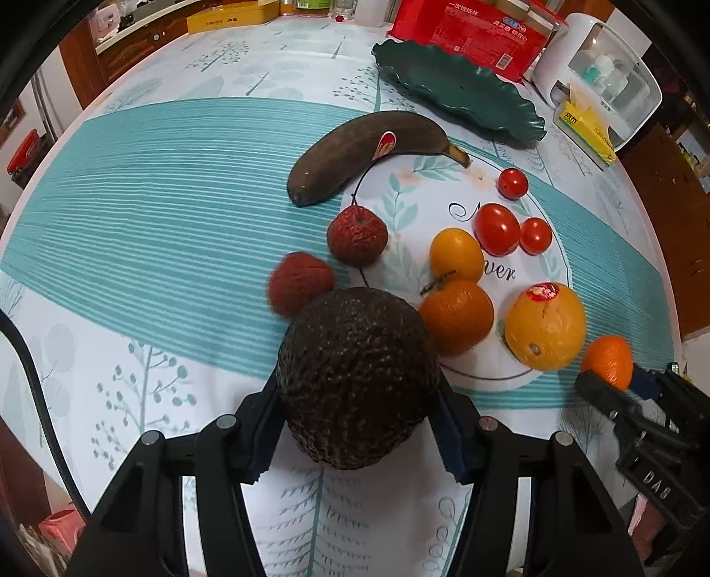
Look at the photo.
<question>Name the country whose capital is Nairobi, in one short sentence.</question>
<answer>Nairobi is the capital of Kenya.</answer>
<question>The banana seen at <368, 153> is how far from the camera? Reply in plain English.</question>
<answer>I'd say 6.2in.</answer>
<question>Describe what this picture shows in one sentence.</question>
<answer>A gripper's black jaws are around a dark, bumpy avocado above a table with a patterned cloth, where various fruits and small tomatoes are laid out.</answer>
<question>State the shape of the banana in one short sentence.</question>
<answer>It is long and gently curved.</answer>
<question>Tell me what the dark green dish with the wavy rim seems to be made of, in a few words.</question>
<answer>Plastic or glazed ceramic</answer>
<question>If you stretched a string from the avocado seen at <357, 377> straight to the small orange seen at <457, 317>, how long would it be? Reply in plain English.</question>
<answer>Approximately 2.5in.</answer>
